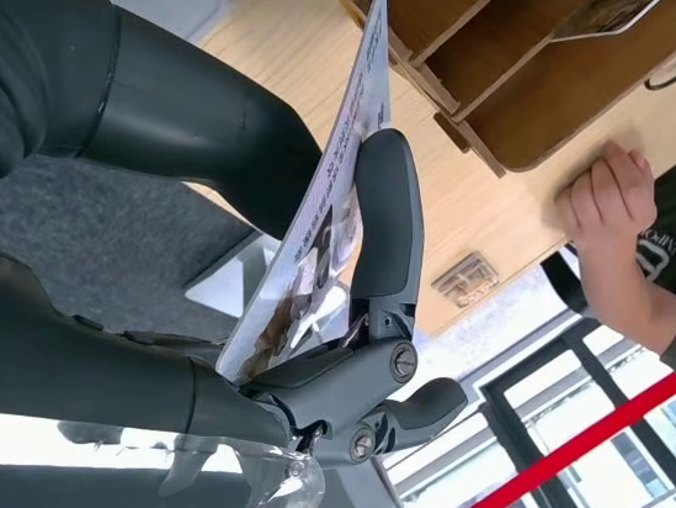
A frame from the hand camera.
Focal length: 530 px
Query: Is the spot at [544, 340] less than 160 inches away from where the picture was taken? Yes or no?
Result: Yes.
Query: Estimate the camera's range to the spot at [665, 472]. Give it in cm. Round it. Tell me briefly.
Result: Relative to the camera, the spot at [665, 472] sits at a depth of 279 centimeters.
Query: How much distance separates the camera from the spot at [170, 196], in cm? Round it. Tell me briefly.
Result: The camera is separated from the spot at [170, 196] by 127 centimeters.
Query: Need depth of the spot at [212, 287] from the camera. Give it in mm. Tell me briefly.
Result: The z-distance from the camera to the spot at [212, 287] is 1531 millimeters.
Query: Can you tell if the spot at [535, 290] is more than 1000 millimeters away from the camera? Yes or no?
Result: Yes.
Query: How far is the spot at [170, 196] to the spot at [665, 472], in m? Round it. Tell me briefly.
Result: Taking depth into account, the spot at [170, 196] and the spot at [665, 472] are 2.96 meters apart.
